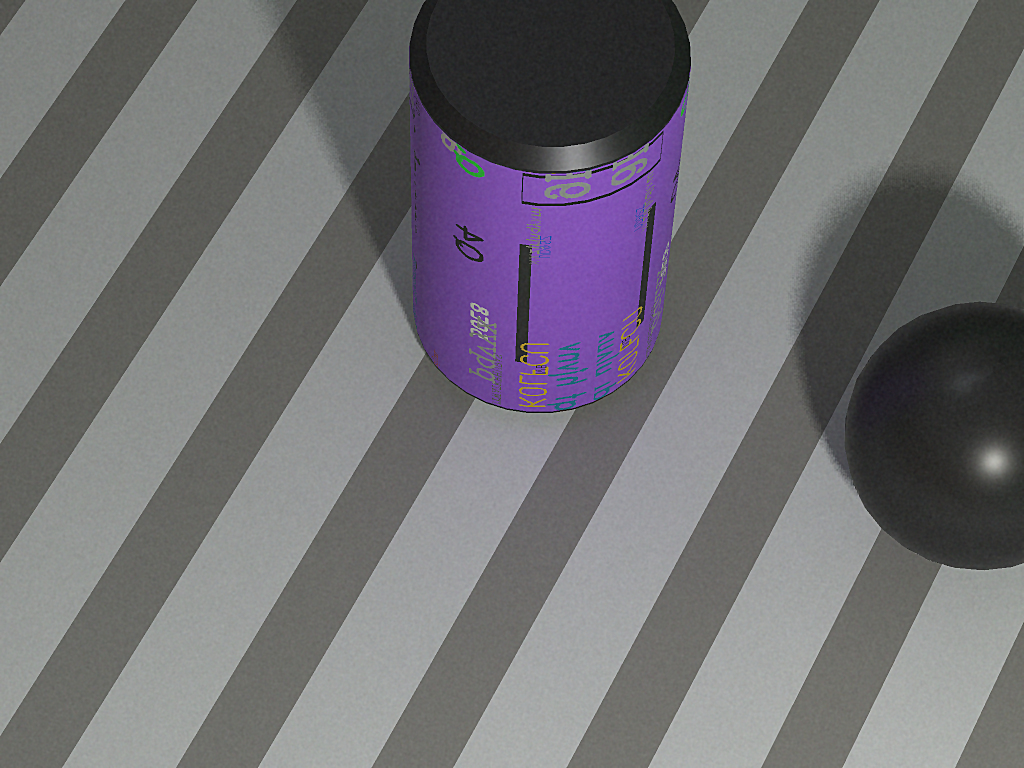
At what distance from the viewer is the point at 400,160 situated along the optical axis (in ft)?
2.88

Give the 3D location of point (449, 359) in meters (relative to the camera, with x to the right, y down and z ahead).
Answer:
(-0.016, -0.006, 0.830)

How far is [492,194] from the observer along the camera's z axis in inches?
29.51

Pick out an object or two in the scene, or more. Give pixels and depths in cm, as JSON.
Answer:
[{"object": "ball", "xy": [945, 436], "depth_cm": 77.0}]

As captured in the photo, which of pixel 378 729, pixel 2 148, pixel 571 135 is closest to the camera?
pixel 571 135

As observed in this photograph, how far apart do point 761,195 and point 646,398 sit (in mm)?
71

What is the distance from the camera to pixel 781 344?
852 millimetres

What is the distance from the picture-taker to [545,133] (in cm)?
73.7

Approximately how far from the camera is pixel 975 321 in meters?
0.78

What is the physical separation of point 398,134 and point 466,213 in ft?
0.41

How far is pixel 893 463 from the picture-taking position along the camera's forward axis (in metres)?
0.78

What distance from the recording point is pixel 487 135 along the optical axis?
737 mm

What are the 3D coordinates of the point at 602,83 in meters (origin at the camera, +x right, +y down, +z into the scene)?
(0.021, -0.069, 0.744)

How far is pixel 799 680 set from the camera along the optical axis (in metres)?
0.80

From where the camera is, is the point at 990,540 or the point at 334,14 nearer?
the point at 990,540

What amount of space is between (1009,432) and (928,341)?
0.104 feet

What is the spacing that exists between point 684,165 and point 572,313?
101 mm
